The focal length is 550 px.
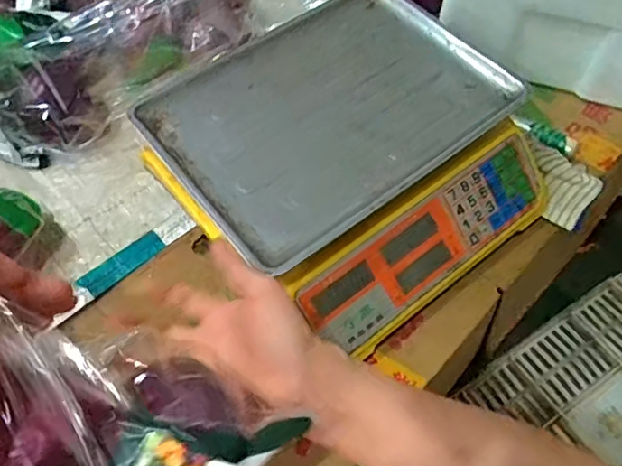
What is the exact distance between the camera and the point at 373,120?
1.731 ft

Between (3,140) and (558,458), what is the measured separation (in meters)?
0.598

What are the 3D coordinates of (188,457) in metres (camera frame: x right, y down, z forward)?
(-0.052, 0.096, 0.232)

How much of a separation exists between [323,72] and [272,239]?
198 mm

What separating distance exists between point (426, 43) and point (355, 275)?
0.815ft

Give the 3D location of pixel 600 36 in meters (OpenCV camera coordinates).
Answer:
(0.302, -0.205, 0.578)

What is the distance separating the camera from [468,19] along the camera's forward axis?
0.619 m

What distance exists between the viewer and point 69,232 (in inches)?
22.96

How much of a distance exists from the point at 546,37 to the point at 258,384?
19.83 inches

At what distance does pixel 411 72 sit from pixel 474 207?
14.8 centimetres

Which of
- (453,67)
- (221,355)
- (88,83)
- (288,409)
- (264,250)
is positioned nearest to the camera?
(288,409)

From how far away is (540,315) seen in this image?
48.13 inches

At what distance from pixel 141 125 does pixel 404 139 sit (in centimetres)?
24.4

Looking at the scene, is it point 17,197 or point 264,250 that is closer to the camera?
point 264,250

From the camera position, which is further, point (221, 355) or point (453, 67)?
point (453, 67)

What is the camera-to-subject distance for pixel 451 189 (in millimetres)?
536

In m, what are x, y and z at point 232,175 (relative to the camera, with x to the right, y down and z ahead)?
(-0.072, -0.052, 0.498)

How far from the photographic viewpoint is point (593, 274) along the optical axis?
1241 millimetres

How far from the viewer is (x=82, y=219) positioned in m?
0.593

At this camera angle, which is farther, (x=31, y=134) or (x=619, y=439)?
(x=619, y=439)

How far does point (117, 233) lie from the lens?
0.587m

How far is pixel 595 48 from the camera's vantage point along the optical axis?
23.68 inches

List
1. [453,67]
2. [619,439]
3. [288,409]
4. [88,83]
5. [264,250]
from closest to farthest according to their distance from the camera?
[288,409], [264,250], [453,67], [88,83], [619,439]
